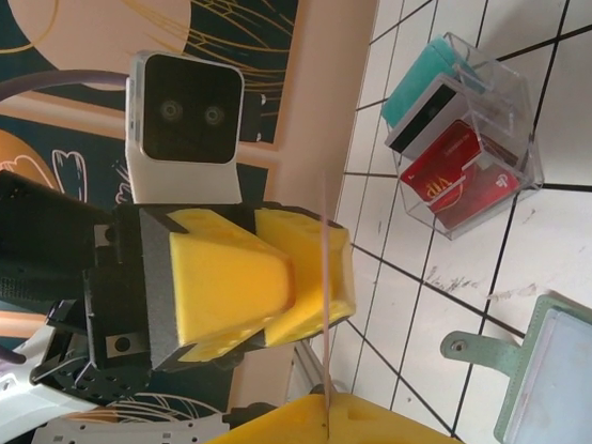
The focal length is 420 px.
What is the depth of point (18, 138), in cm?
62.0
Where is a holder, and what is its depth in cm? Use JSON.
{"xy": [498, 166], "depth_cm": 28.8}
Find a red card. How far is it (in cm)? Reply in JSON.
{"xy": [455, 189], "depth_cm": 32.6}
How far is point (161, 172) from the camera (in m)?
0.180
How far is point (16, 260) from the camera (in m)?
0.204
